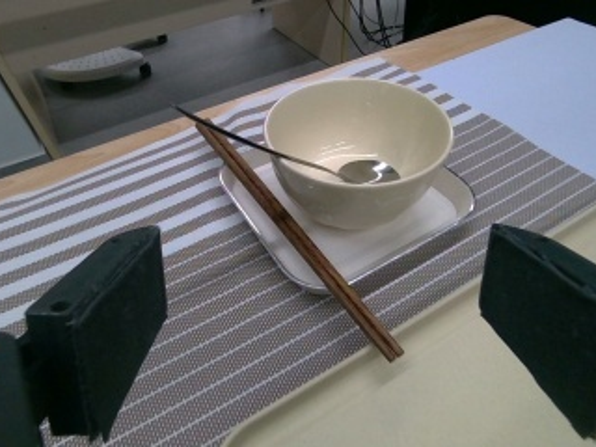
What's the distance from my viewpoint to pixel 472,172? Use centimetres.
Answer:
~33.2 cm
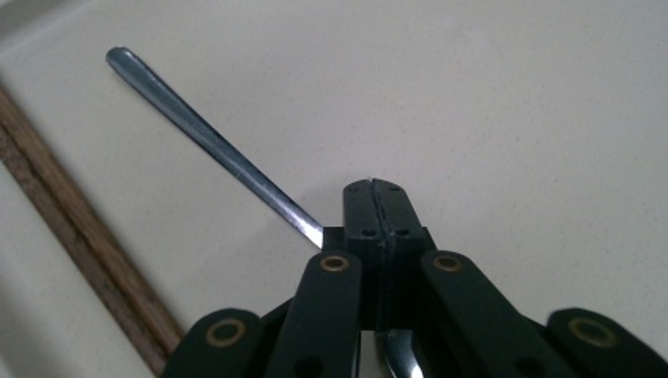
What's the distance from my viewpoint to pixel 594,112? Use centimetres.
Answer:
~13.2 cm
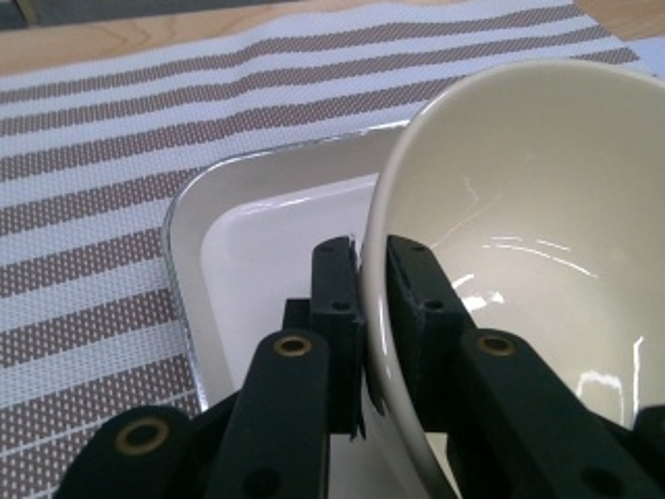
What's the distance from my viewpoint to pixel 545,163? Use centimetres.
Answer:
~12.4 cm
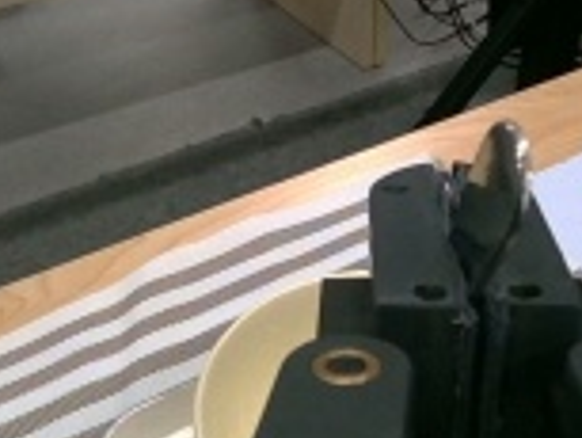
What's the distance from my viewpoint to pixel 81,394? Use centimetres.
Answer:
~36.7 cm
